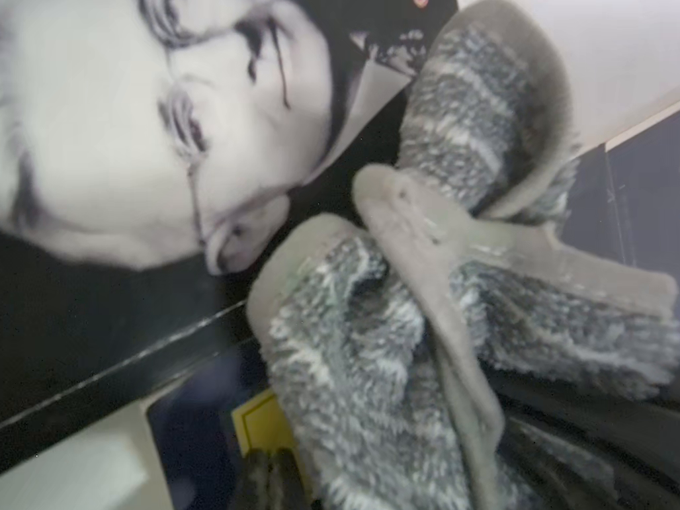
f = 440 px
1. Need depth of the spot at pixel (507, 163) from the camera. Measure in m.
0.103 m
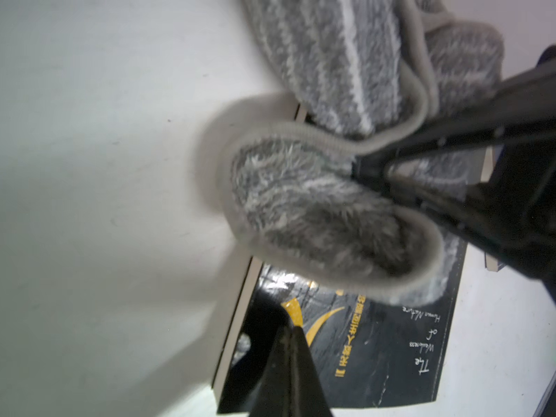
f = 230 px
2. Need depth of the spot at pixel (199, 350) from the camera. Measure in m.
0.097 m
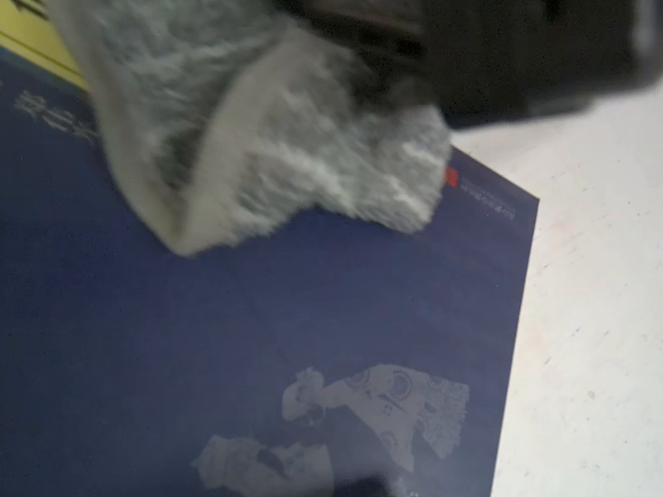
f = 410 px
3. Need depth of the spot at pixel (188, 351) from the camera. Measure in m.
0.096 m
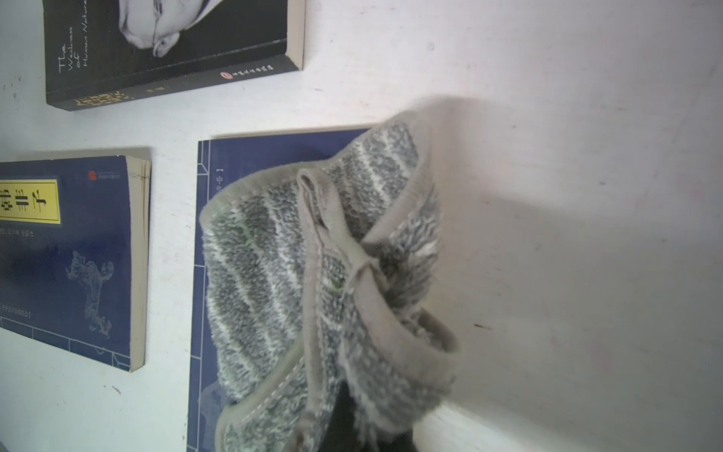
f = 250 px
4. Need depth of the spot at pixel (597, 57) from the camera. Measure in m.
0.095 m
